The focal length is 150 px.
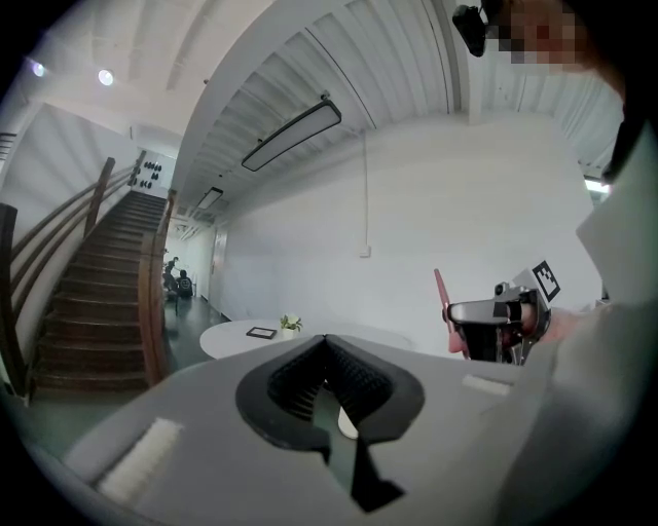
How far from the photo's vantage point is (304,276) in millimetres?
1576

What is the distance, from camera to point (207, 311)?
2.88m

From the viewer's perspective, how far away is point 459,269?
83.5 cm

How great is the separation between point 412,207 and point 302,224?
3.635 ft

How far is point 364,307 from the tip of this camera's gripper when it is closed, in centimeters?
116.0

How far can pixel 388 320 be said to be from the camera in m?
1.07

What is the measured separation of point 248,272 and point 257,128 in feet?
6.33

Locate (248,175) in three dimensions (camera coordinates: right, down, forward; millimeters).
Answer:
(-1285, -1410, 2177)

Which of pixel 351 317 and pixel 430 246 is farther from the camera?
pixel 351 317

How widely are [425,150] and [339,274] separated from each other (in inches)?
51.00

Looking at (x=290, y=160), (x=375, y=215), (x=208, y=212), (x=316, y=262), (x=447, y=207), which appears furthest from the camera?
(x=208, y=212)

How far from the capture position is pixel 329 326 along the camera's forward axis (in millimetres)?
1350

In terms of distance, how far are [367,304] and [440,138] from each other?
152.5 centimetres

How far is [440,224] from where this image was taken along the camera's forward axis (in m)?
0.92

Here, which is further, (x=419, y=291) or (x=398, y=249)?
(x=398, y=249)

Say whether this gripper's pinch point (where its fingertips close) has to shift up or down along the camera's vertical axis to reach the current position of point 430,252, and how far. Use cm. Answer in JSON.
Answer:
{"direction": "up", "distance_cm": 11.8}

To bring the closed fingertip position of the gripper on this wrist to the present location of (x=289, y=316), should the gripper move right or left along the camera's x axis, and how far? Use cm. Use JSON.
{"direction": "left", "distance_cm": 21.6}

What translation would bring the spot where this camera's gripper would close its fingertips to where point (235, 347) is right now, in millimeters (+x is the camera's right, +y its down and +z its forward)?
(-448, 363, 520)

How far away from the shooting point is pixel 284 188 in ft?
6.44

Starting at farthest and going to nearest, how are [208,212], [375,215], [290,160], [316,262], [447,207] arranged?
[208,212], [290,160], [316,262], [375,215], [447,207]

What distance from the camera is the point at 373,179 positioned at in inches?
49.02

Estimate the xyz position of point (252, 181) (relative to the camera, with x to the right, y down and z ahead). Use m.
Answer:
(-1.300, -1.398, 2.369)

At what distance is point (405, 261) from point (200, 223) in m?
5.00

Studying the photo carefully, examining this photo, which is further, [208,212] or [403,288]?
[208,212]

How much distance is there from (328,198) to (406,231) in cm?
83.7

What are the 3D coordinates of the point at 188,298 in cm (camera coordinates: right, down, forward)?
(-391.1, 104.3, 346.4)

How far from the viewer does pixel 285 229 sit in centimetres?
183.5
